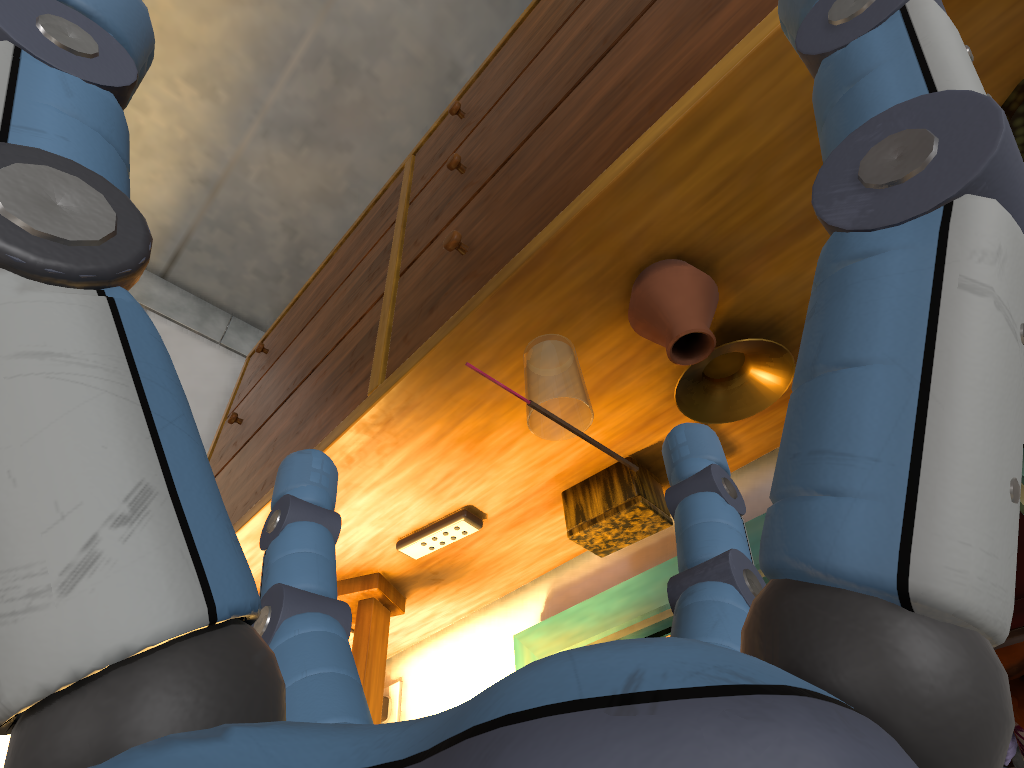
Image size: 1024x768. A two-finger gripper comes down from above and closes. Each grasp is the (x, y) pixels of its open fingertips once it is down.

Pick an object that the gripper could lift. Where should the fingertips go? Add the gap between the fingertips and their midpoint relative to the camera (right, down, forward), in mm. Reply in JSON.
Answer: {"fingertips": [[419, 517], [463, 540]], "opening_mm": 85, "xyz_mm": [-97, 201, 775]}

